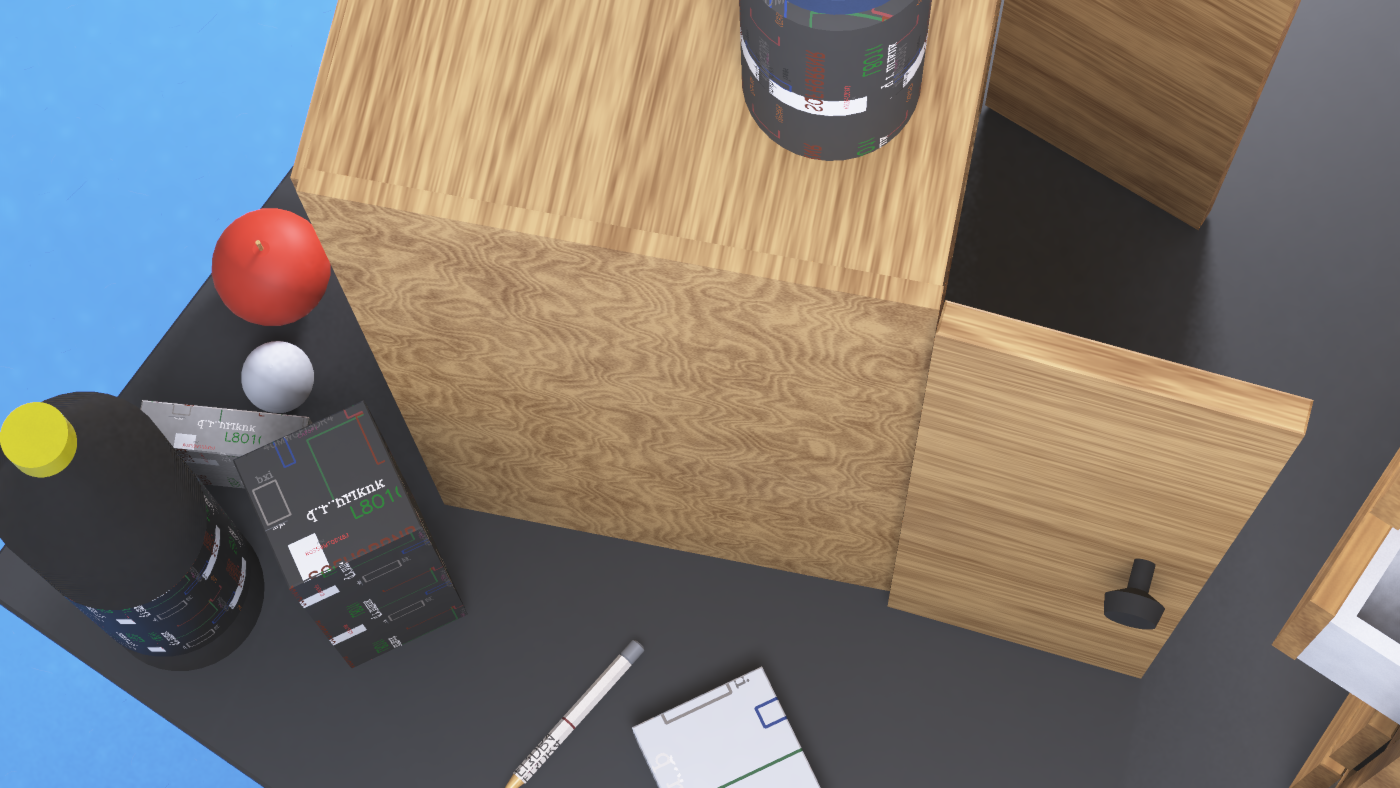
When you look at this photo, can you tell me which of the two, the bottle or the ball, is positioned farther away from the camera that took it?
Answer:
It would be the ball.
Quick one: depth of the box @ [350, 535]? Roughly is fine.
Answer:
The box @ [350, 535] sits about 4 feet away.
